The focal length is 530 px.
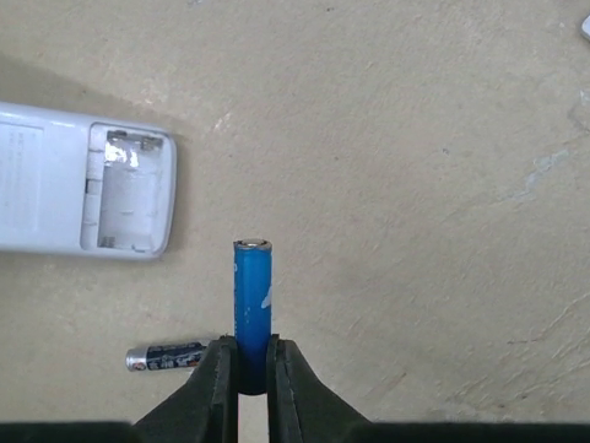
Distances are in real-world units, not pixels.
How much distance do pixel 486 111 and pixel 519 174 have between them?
27 millimetres

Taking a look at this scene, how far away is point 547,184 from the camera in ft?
0.685

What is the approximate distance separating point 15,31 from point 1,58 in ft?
0.043

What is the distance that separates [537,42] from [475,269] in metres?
0.088

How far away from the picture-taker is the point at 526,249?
0.210m

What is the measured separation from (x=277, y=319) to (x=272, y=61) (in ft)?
0.345

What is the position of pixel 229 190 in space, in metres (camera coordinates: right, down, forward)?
(-0.027, -0.012, 0.221)

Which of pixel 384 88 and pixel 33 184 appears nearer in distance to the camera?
pixel 33 184

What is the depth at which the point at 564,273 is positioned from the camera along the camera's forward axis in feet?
0.687

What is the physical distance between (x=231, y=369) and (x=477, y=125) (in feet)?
0.478

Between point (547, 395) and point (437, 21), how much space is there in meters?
0.152

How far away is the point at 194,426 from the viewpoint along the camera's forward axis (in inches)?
3.14

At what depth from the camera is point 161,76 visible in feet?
0.730

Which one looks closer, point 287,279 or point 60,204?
point 60,204

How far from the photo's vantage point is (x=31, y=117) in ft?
0.624

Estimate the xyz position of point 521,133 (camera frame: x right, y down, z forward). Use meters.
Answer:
(0.086, -0.033, 0.209)

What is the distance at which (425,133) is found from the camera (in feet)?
0.698

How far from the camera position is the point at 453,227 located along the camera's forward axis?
0.699 ft

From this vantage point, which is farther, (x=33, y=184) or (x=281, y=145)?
(x=281, y=145)

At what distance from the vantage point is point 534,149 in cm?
20.9

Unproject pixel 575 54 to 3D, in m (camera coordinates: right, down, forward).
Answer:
(0.104, -0.062, 0.206)
